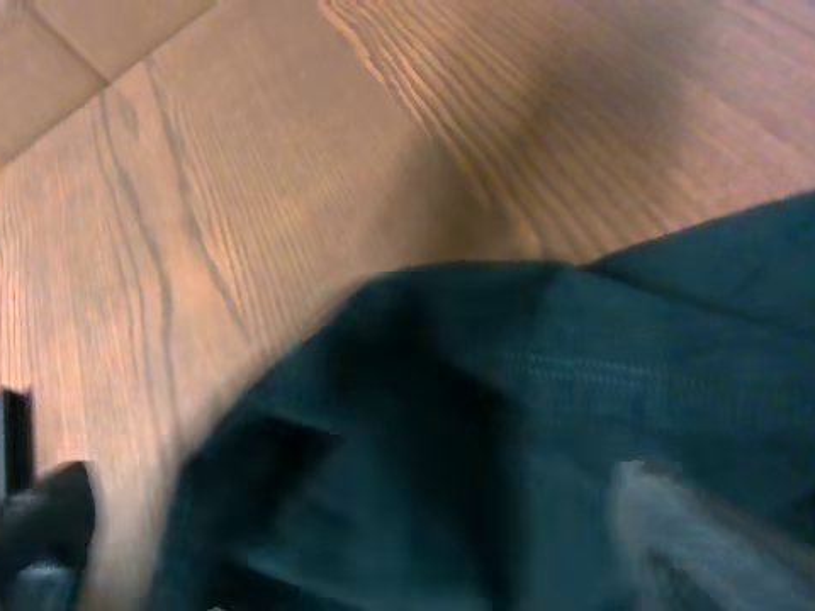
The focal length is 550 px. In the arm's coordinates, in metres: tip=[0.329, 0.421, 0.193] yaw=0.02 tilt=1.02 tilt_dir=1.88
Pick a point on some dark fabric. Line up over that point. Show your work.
Dark fabric: pixel (501, 416)
Where the gripper would land: (527, 576)
Error right in the image ≈ -0.003 m
Error up in the image ≈ 0.072 m
Image right, in the arm's axes = (cos(yaw), sin(yaw)) = (cos(0.02), sin(0.02)) = (1.000, 0.020)
Image up, in the arm's axes = (-sin(yaw), cos(yaw)) = (-0.020, 1.000)
Move = error right · image right + error up · image up = -0.003 · (1.000, 0.020) + 0.072 · (-0.020, 1.000) = (-0.004, 0.072) m
Goal = tip + move = (0.329, 0.421) + (-0.004, 0.072) = (0.325, 0.493) m
Length of the move = √((-0.004)² + 0.072²) = 0.072 m
Lined up before moving (within 0.02 m)? 0.072 ≥ 0.02, so no
